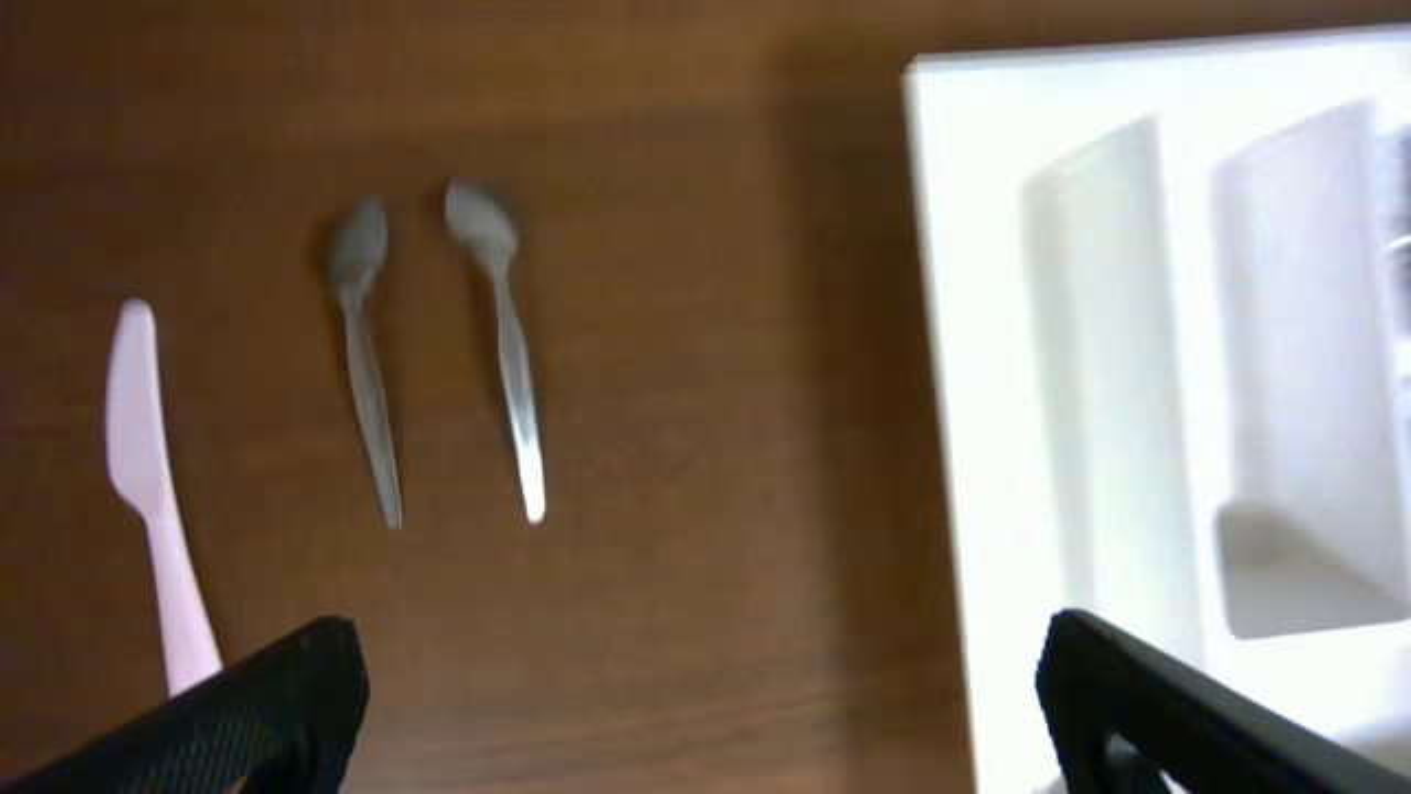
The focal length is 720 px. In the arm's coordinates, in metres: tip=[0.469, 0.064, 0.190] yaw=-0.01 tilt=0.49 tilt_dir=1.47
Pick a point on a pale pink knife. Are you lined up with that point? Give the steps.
Pale pink knife: pixel (139, 473)
Going straight down, the gripper lands at: (681, 499)
Error right in the picture ≈ -0.214 m
Error up in the picture ≈ 0.009 m
Picture right, in the arm's axes = (cos(yaw), sin(yaw)) = (cos(-0.01), sin(-0.01)) = (1.000, -0.010)
Picture up, in the arm's axes = (-sin(yaw), cos(yaw)) = (0.010, 1.000)
Move = error right × picture right + error up × picture up = -0.214 × (1.000, -0.010) + 0.009 × (0.010, 1.000) = (-0.214, 0.011) m
Target = tip + move = (0.469, 0.064) + (-0.214, 0.011) = (0.255, 0.075) m
Length of the move = √((-0.214)² + 0.011²) = 0.214 m
Lined up (within 0.02 m)? 0.214 ≥ 0.02, so no
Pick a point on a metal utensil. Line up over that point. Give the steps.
Metal utensil: pixel (477, 219)
Going straight down, the gripper lands at: (681, 499)
Error right in the picture ≈ -0.084 m
Error up in the picture ≈ 0.112 m
Picture right, in the arm's axes = (cos(yaw), sin(yaw)) = (cos(-0.01), sin(-0.01)) = (1.000, -0.010)
Picture up, in the arm's axes = (-sin(yaw), cos(yaw)) = (0.010, 1.000)
Move = error right × picture right + error up × picture up = -0.084 × (1.000, -0.010) + 0.112 × (0.010, 1.000) = (-0.083, 0.113) m
Target = tip + move = (0.469, 0.064) + (-0.083, 0.113) = (0.386, 0.177) m
Length of the move = √((-0.083)² + 0.113²) = 0.140 m
Lined up already (within 0.02 m)? 0.140 ≥ 0.02, so no
